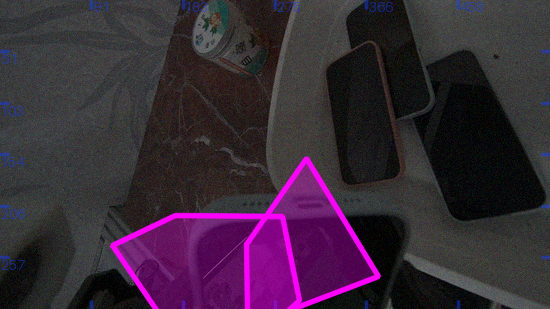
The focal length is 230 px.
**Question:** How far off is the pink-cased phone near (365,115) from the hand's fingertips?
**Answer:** 7.7 in

